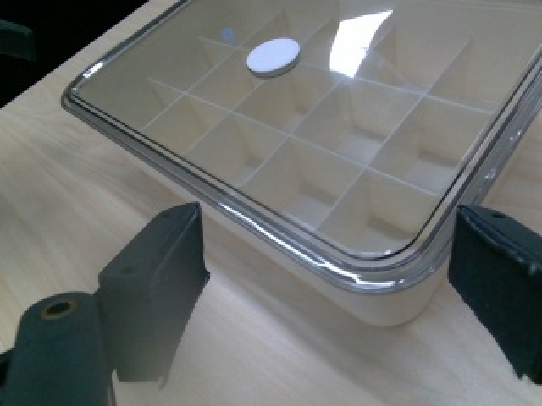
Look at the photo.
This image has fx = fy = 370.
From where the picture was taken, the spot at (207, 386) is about 206mm away.
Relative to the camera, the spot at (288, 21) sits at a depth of 334mm.
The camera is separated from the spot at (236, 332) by 219mm.
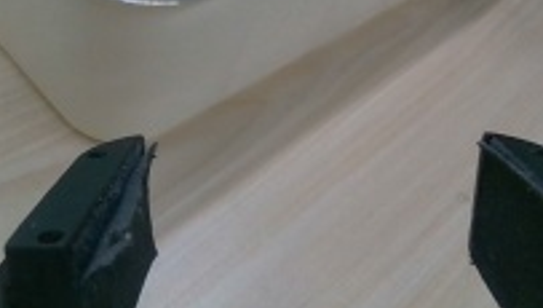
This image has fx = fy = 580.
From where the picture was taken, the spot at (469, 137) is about 272mm away.
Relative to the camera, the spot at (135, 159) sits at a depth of 95mm.
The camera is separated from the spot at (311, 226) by 218mm.
